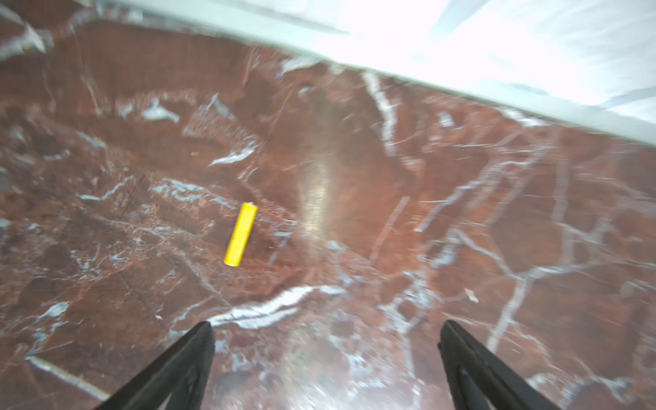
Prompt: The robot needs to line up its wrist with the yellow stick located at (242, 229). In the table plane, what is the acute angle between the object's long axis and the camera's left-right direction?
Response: 71°

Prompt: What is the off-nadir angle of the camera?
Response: 8°

